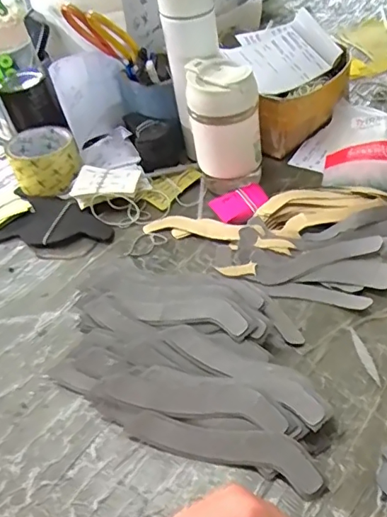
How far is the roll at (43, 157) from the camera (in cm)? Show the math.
Edges: (8, 160), (81, 160)
Actual span ≈ 10.3 cm
Span in pixels = 81 − 8 = 73 px
Focal length ≈ 500 px
Depth = focal length × actual span ÷ span in pixels = 500 × 10.3 ÷ 73 = 70.5 cm
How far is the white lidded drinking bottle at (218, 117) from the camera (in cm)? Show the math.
Edges: (215, 57), (232, 190)
Actual span ≈ 16.7 cm
Span in pixels = √((232 − 215)² + (190 − 57)²) = 134 px
Depth = focal length × actual span ÷ span in pixels = 500 × 16.7 ÷ 134 = 62.3 cm
